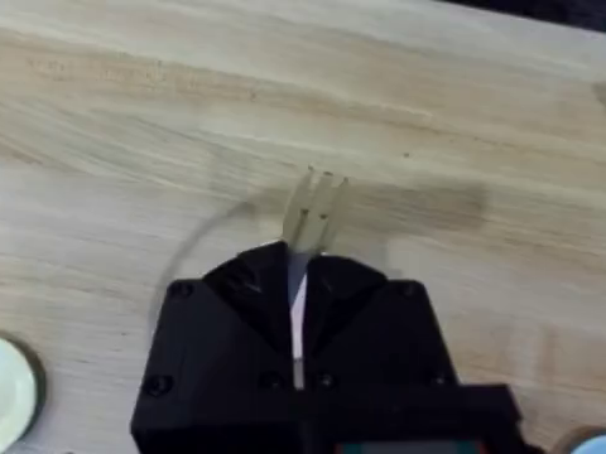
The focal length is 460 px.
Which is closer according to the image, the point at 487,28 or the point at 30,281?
the point at 30,281

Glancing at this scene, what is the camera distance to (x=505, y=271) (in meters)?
0.33

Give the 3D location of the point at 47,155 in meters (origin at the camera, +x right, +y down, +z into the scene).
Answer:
(-0.177, -0.050, 0.316)

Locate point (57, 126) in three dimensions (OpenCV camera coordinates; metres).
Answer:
(-0.172, -0.070, 0.318)

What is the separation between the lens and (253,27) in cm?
33.5

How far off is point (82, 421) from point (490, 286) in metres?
0.29

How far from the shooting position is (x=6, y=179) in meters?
0.31

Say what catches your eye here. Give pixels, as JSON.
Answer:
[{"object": "fork", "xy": [313, 209]}]

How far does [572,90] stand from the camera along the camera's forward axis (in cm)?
34.7

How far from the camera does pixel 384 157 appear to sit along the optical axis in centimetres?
33.2

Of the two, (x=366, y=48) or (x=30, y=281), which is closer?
(x=30, y=281)

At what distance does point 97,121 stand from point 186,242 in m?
0.11

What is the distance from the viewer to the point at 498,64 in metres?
0.34

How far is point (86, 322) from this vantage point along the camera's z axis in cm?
30.8

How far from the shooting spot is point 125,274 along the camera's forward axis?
31.2 centimetres

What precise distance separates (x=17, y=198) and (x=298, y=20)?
235mm

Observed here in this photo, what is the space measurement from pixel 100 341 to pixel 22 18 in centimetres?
23.6
